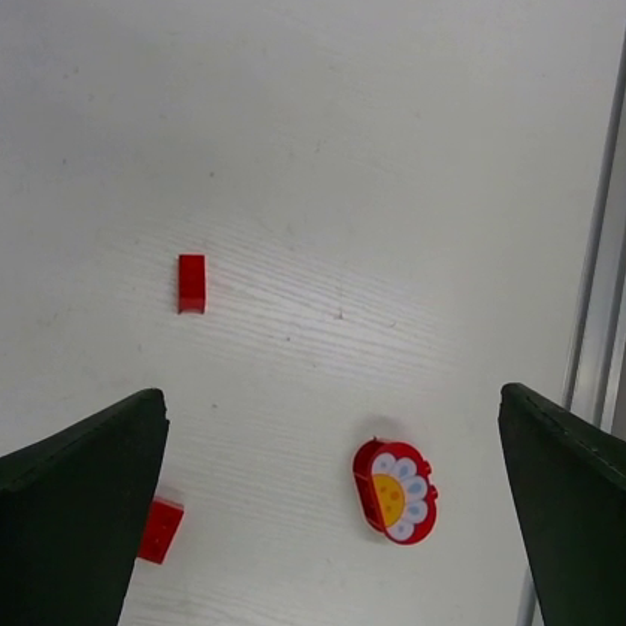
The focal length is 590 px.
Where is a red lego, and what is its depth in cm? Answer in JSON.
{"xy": [165, 516], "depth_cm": 33.0}
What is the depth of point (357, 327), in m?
0.396
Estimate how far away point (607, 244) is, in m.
0.475
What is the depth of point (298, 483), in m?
0.374
